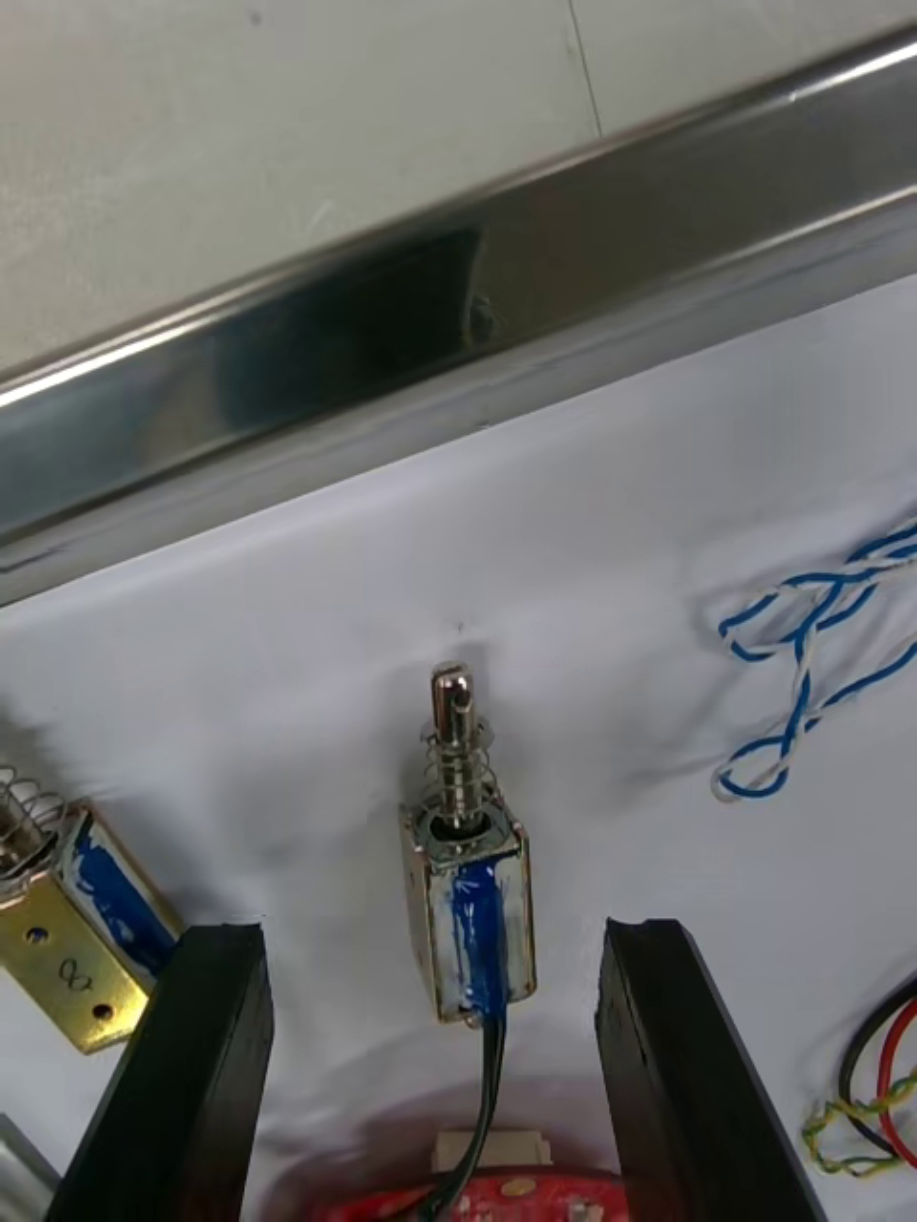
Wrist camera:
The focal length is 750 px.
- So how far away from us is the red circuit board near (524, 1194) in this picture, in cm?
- 12.6 centimeters
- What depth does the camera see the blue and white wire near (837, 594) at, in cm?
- 10.7 centimeters
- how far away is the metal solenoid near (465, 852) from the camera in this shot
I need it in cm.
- 10.1 centimeters
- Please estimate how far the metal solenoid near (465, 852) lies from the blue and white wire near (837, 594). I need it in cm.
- 6.4 centimeters
